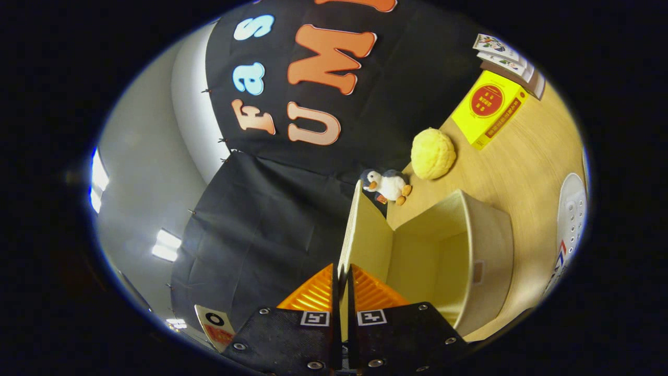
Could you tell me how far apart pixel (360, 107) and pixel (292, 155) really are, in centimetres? 62
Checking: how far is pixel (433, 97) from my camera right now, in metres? 0.49
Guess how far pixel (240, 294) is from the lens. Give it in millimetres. 769
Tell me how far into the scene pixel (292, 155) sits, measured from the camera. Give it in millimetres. 1106
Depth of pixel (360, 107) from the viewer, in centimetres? 66
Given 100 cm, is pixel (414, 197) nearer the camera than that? yes
